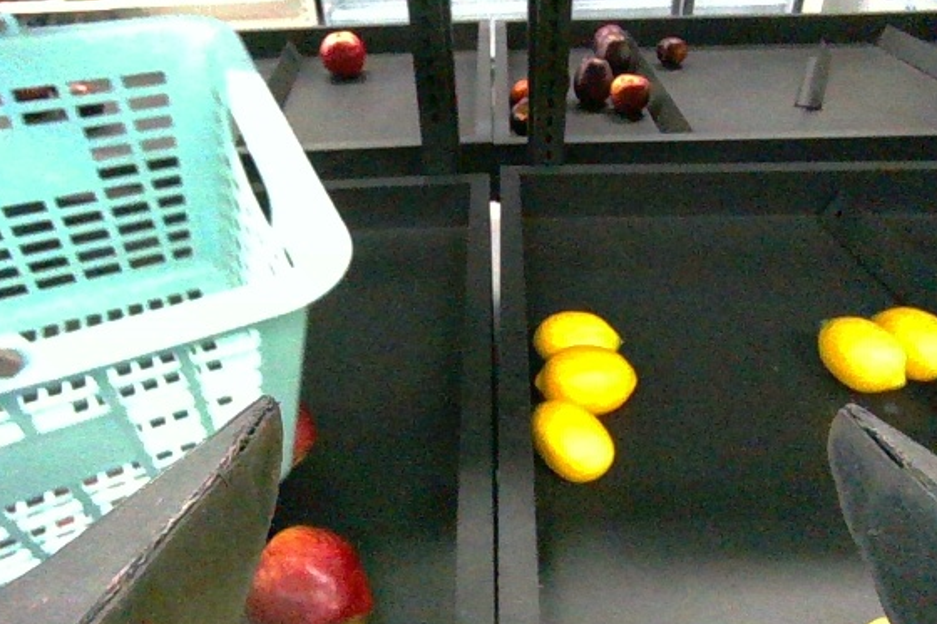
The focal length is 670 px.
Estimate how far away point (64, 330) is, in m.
0.502
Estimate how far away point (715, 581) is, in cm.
49.0
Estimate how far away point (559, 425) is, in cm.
56.9
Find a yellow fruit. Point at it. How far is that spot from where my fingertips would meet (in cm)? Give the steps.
Where the fingertips would meet: pixel (553, 425), depth ≈ 10.0 cm
Yellow fruit: pixel (584, 377), depth ≈ 61.3 cm
Ahead = object depth − fingertip depth = 61.3 − 10.0 = 51.3 cm
Right of the fingertips ≈ 6.9 cm
Down from the fingertips ≈ 7.1 cm
Total distance = √(ahead² + right² + down²) = √(51.3² + 6.9² + 7.1²) = 52.2 cm
